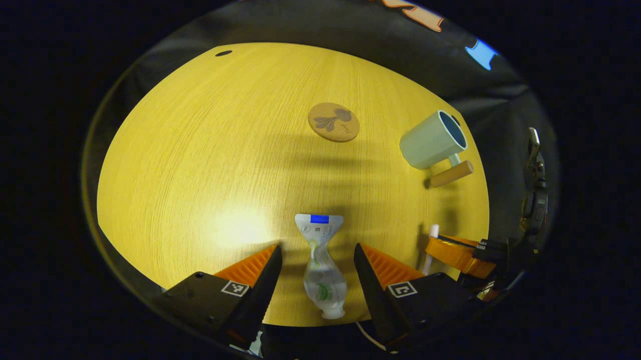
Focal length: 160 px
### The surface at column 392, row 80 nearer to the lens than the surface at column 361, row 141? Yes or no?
No

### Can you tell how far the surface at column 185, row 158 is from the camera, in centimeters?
16.5 centimetres

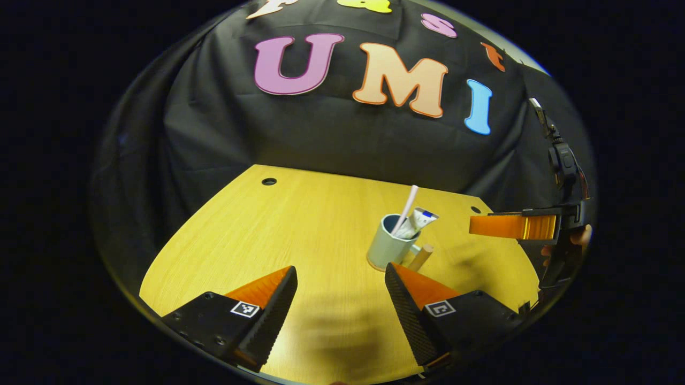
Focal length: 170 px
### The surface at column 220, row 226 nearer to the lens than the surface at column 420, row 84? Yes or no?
Yes

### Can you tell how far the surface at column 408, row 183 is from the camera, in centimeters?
65.7 centimetres

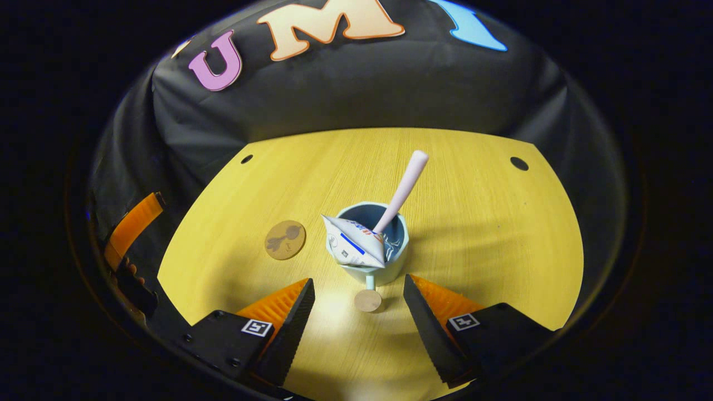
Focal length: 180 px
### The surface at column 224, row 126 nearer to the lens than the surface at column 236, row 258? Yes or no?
No

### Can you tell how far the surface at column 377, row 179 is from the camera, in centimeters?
33.4 centimetres

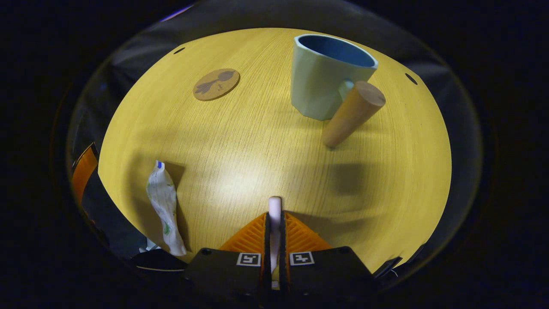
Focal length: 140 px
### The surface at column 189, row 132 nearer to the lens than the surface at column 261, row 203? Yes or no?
No

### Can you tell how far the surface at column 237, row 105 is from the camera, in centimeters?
16.9 centimetres

